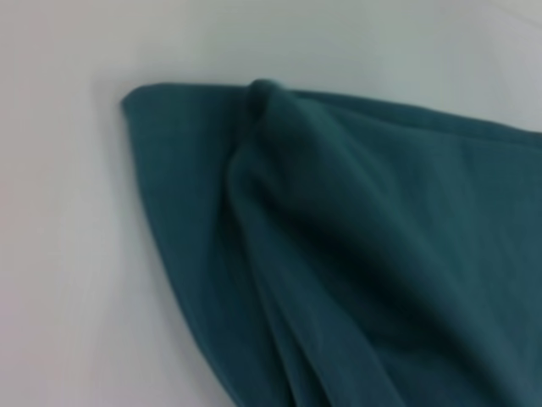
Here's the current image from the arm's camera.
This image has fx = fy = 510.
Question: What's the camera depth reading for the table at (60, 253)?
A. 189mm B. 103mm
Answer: A.

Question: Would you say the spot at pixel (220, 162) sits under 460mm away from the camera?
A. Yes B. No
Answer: A.

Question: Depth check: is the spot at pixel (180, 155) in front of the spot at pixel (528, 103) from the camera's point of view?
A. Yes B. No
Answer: A.

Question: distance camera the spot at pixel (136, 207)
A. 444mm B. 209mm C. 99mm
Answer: B.

